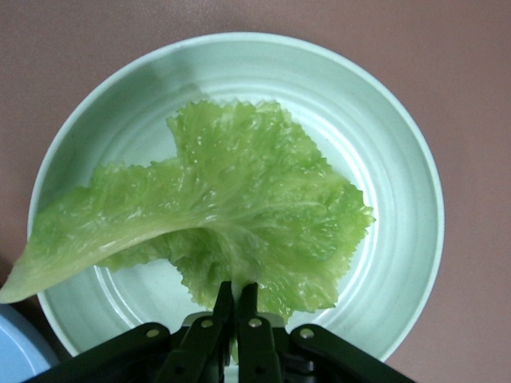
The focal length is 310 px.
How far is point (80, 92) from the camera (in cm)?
15.0
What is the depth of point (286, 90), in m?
0.147
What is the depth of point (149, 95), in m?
0.139
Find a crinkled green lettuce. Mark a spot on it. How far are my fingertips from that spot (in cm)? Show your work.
Where the fingertips would meet: at (238, 311), depth ≈ 16.4 cm
Crinkled green lettuce: at (249, 207), depth ≈ 14.5 cm
Ahead = object depth - fingertip depth = 14.5 - 16.4 = -1.9 cm
Right of the fingertips ≈ 0.6 cm
Down from the fingertips ≈ -5.7 cm
Distance = sqrt(ahead^2 + right^2 + down^2) = sqrt((-1.9)^2 + 0.6^2 + (-5.7)^2) = 6.0 cm
